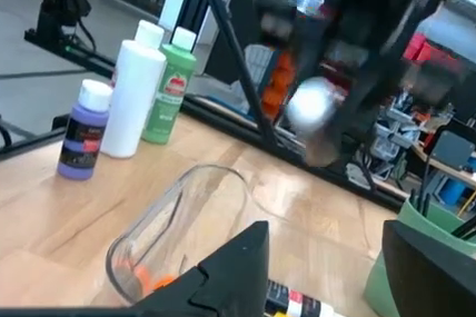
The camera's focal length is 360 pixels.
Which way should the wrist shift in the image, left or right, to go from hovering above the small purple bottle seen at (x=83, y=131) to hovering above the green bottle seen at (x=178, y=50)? right
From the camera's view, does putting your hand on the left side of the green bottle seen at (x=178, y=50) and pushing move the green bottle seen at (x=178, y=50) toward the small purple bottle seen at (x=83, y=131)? no
